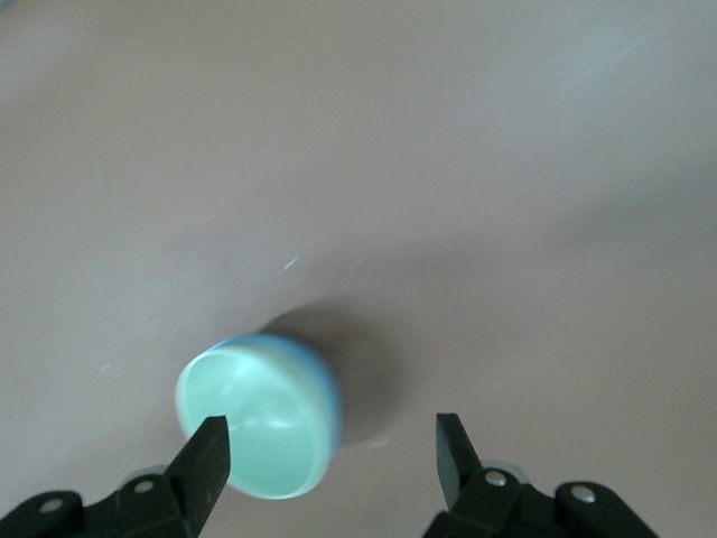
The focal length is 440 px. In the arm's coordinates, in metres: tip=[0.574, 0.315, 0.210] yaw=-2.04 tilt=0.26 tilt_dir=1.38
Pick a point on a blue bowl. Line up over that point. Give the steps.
Blue bowl: at (325, 386)
Going straight down, the gripper lands at: (407, 296)
Offset right in the picture ≈ -0.054 m
Offset up in the picture ≈ -0.059 m
Picture right, in the arm's axes = (cos(yaw), sin(yaw)) = (cos(-2.04), sin(-2.04)) = (-0.452, -0.892)
Picture up, in the arm's axes = (-sin(yaw), cos(yaw)) = (0.892, -0.452)
Move = offset right × picture right + offset up × picture up = -0.054 × (-0.452, -0.892) + (-0.059) × (0.892, -0.452) = (-0.028, 0.075) m
Target = tip + move = (0.574, 0.315) + (-0.028, 0.075) = (0.546, 0.390) m
Length of the move = √((-0.028)² + 0.075²) = 0.080 m
Lined up already (within 0.02 m)? 0.080 ≥ 0.02, so no
